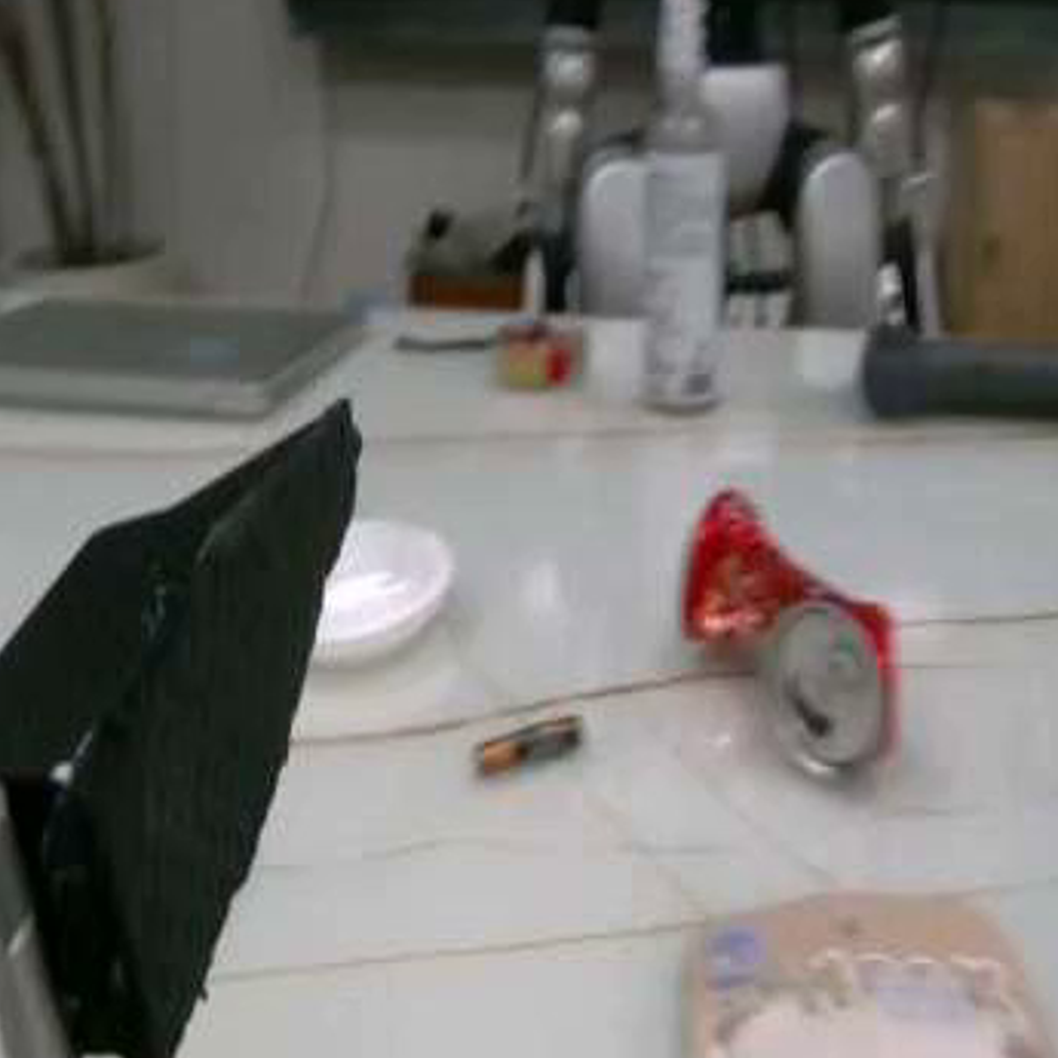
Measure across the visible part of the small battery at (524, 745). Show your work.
Physical size ≈ 4.3 cm
Opposite edges: (476, 760), (584, 728)
Size in the image = sqrt((584 - 476)^2 + (760 - 728)^2) = 113 px
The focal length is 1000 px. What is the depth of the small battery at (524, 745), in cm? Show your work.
Depth = focal length * physical size / size in the image = 1000 * 4.3 / 113 = 38.1 cm
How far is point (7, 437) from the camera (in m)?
0.662
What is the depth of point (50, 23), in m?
2.396
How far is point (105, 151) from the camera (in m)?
2.480
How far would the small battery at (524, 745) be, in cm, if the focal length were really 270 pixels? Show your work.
Depth = focal length * physical size / size in the image = 270 * 4.3 / 113 = 10.3 cm
